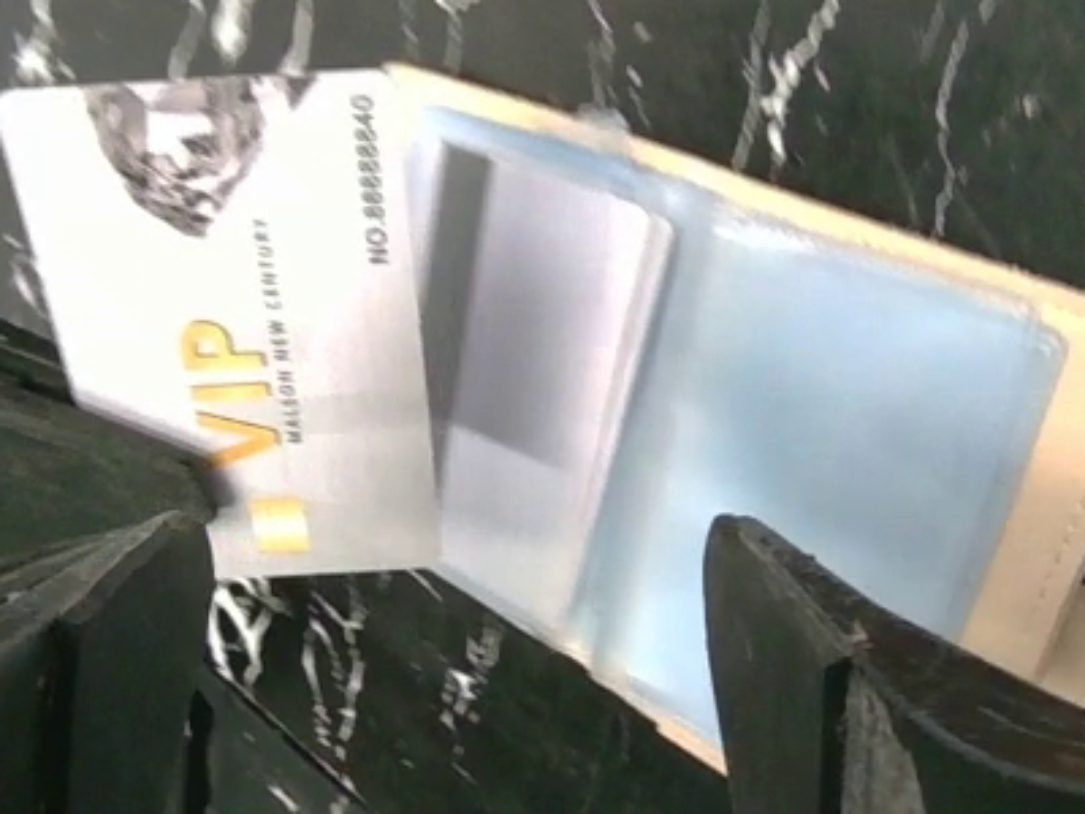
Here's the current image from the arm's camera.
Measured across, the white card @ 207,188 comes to 2.1 in.
